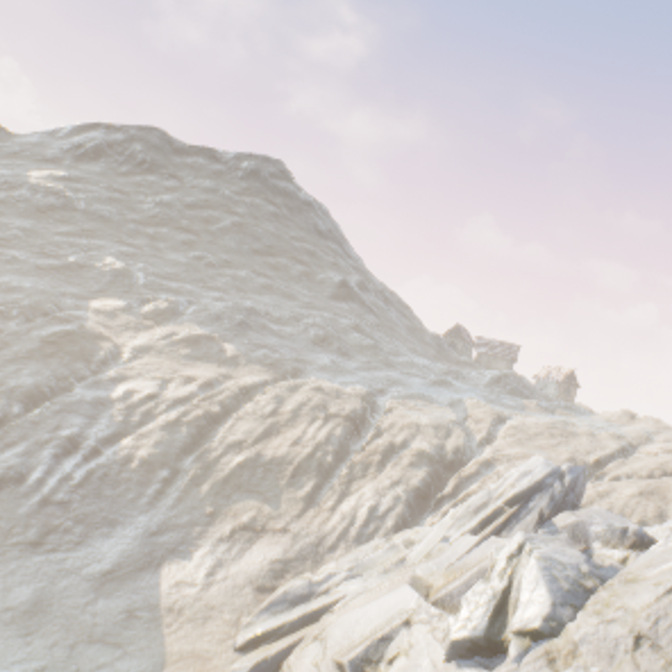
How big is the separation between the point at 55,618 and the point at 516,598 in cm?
2062

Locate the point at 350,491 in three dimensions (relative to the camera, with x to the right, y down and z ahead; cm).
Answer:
(117, 940, 4755)

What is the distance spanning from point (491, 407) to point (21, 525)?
40151 mm

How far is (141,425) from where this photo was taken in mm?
51594

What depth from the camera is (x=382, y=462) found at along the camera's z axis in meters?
50.5

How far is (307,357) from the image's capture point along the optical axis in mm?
73870

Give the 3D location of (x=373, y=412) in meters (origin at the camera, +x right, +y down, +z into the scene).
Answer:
(3.34, 5.91, 61.28)

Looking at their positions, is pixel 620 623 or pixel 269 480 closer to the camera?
pixel 620 623

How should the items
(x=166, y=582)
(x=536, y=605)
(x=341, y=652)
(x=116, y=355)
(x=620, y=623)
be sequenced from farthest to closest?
(x=116, y=355) → (x=166, y=582) → (x=341, y=652) → (x=536, y=605) → (x=620, y=623)

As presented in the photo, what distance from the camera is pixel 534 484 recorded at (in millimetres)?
34357

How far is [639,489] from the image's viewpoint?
45.0 m

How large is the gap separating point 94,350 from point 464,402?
105 feet

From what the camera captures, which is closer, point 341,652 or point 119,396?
point 341,652

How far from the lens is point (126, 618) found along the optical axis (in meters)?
36.1

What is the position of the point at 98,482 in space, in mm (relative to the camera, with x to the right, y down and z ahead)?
(-13254, 7960, 44738)

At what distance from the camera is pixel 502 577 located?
27.9 meters

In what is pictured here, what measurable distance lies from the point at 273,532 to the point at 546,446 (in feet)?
75.7

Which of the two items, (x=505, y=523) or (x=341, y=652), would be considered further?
(x=505, y=523)

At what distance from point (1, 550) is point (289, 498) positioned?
15.5m

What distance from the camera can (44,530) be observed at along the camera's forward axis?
40802 millimetres

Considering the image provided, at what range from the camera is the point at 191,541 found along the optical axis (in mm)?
42366

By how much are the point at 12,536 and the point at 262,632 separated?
1402 cm

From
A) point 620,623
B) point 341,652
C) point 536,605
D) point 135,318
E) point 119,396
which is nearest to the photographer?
point 620,623
